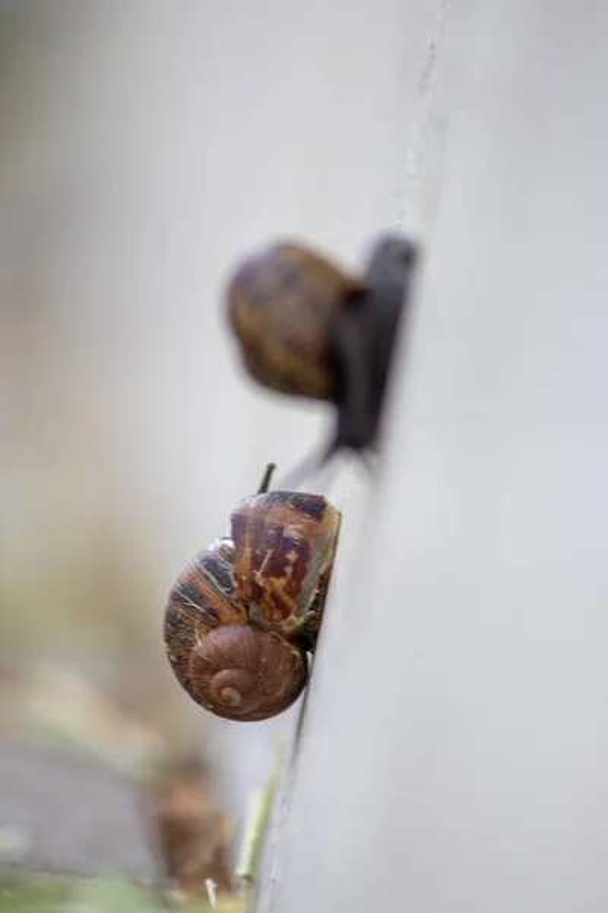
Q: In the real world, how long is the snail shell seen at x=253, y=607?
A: It's 3.0 cm long.
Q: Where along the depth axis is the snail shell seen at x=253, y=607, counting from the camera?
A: Somewhere near 16.1 cm.
